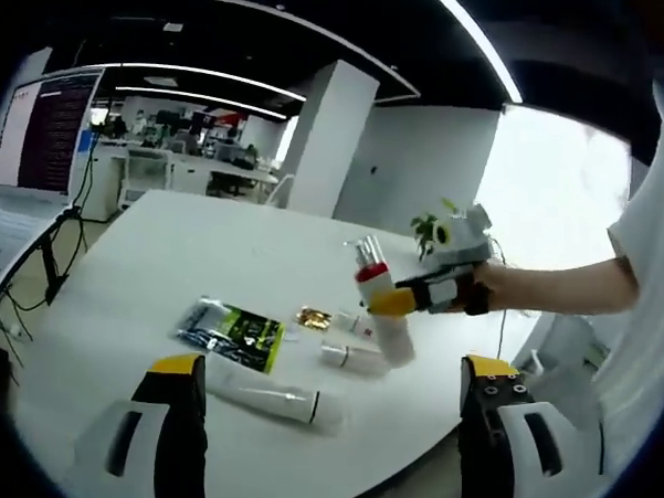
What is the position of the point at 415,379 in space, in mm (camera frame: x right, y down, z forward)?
(149, 230, 349)

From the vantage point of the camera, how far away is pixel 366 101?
275.1 cm

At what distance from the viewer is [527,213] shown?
176.9 cm

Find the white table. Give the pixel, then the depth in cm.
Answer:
[187,244], 52.3 cm

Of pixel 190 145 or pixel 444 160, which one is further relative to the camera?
pixel 190 145

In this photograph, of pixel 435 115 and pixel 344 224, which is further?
pixel 435 115

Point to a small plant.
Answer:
[428, 226]

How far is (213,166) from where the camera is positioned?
229.7 centimetres

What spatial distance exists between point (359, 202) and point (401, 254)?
9.034 feet

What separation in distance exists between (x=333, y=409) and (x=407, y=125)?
3.768m

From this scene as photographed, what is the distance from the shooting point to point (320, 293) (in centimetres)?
54.0

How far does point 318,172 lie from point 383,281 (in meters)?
2.903

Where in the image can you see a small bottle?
(351, 357)

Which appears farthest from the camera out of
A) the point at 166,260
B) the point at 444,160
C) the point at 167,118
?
the point at 167,118

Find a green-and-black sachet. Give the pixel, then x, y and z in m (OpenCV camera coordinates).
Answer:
[235,328], at (-0.152, 0.125, 0.332)

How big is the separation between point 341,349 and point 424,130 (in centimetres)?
340.6

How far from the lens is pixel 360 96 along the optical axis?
2.691 meters

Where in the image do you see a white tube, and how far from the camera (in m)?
(269,400), 0.222 m

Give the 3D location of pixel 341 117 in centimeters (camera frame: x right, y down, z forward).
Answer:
(12.7, -173.1, 273.5)

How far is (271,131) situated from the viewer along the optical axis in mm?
5429

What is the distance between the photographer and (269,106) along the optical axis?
5.304 m

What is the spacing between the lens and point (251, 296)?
435 millimetres

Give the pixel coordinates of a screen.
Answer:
[42,133]
